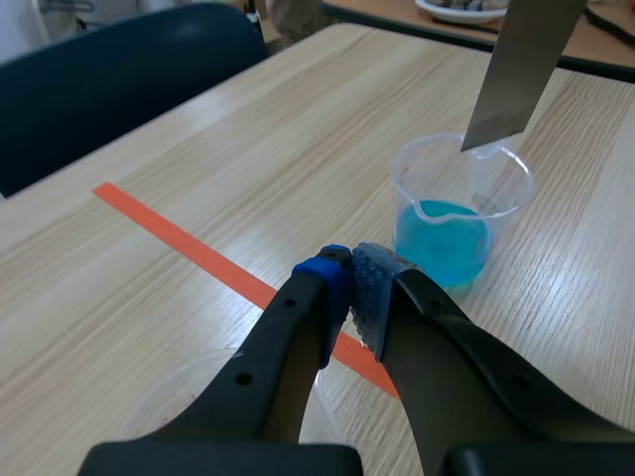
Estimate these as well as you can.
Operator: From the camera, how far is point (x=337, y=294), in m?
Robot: I'd say 0.100 metres.
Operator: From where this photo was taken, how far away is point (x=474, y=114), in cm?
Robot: The depth is 20.8 centimetres.
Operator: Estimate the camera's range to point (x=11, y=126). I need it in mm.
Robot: I'd say 446 millimetres.
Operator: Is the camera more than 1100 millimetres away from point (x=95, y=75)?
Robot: No
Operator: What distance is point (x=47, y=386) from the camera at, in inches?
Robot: Maybe 10.5 inches.
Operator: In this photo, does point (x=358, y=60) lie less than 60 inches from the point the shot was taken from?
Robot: Yes
